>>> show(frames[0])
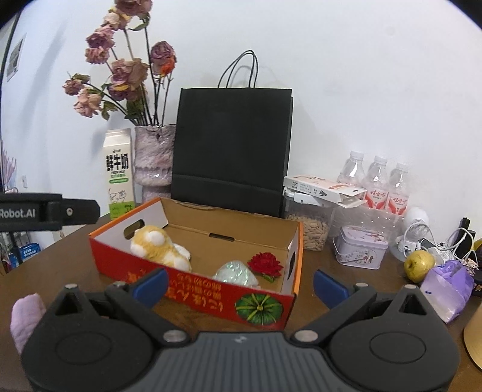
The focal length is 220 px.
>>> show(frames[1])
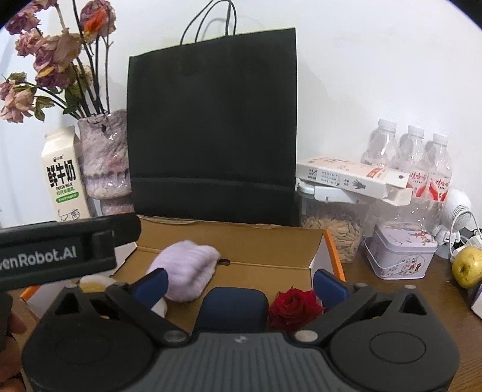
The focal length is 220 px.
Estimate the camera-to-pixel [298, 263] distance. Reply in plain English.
Estimated at 30.9 cm.
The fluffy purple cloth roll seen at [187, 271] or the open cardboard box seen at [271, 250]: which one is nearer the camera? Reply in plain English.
The fluffy purple cloth roll is closest.
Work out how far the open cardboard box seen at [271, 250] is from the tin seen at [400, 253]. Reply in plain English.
19.0 cm
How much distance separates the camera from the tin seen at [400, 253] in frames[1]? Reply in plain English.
Around 25.5 cm.
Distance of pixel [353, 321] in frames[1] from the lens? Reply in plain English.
6.5 cm or so.
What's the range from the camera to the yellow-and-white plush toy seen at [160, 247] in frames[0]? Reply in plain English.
The depth is 28.7 cm.
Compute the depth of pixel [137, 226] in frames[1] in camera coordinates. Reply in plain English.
The depth is 12.6 cm.
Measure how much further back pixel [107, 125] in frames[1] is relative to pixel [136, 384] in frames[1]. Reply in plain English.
Roughly 24.7 cm.
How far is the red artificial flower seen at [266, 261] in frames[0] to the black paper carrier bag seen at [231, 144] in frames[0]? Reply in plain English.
Around 23.6 cm.
